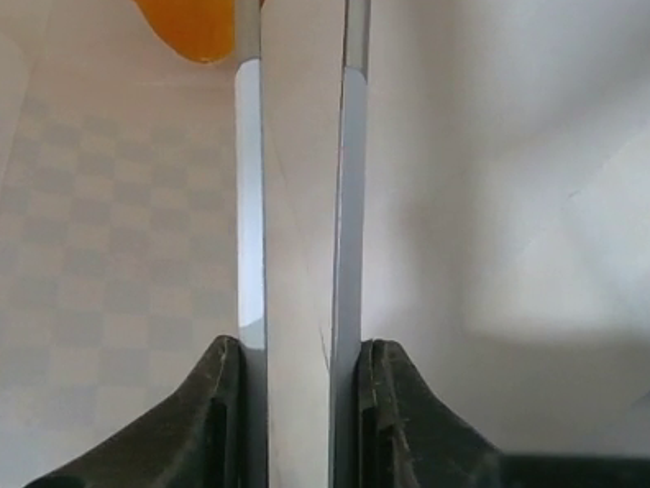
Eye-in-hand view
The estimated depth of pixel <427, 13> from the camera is 215 mm.
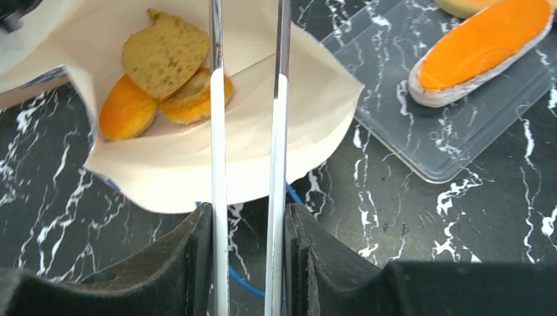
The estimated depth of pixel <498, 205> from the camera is 407 mm.
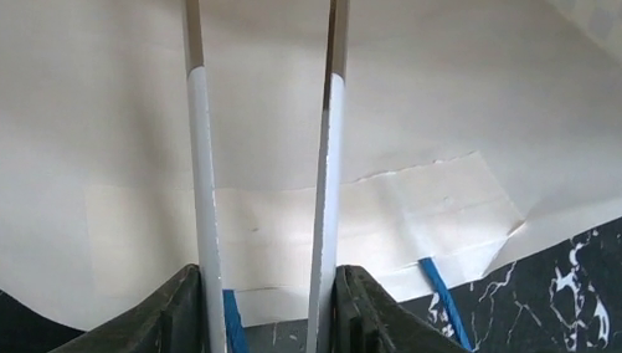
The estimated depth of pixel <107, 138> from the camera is 231 mm.
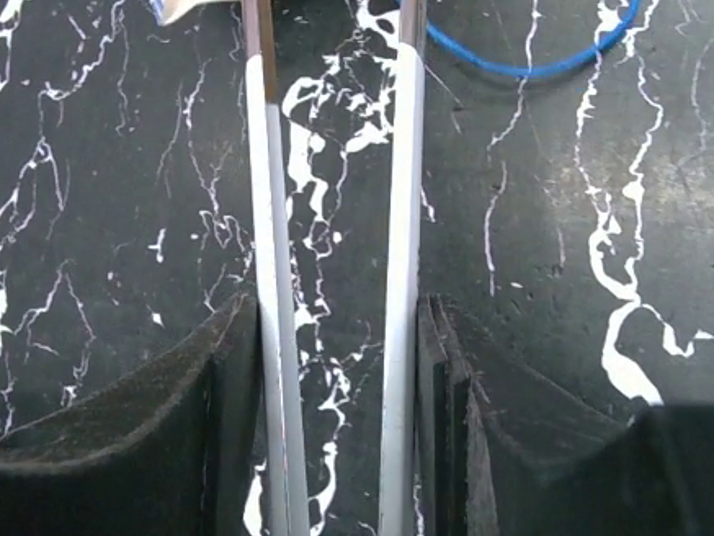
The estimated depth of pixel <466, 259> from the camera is 288 mm.
